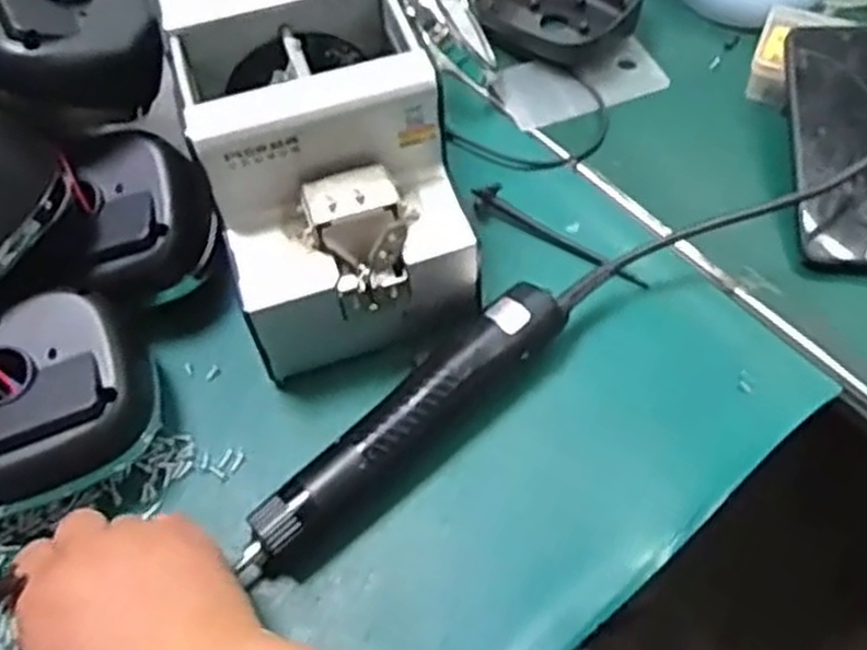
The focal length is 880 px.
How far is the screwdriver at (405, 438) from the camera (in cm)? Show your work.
Edge pixels: (238, 579), (557, 300)
Real size parallel to the image plane ≈ 22.5 cm
Size in pixels = √((557 − 238)² + (579 − 300)²) = 424 px
Distance = focal length × real size / size in pixels = 880 × 22.5 / 424 = 46.7 cm
